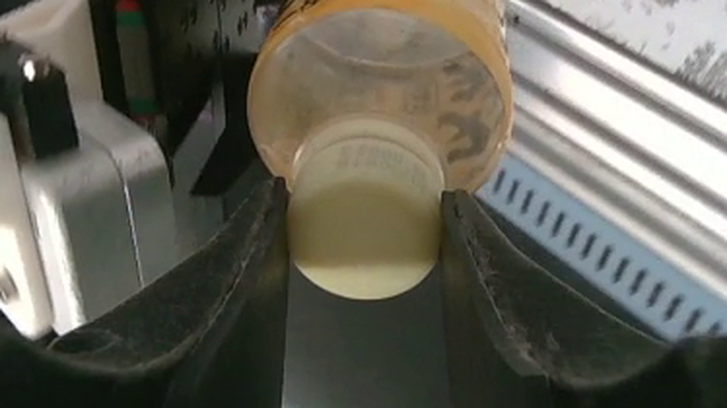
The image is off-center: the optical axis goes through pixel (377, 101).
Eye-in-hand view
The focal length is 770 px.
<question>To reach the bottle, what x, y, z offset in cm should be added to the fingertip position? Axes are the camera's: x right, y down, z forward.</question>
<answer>(0.2, -2.2, 2.7)</answer>
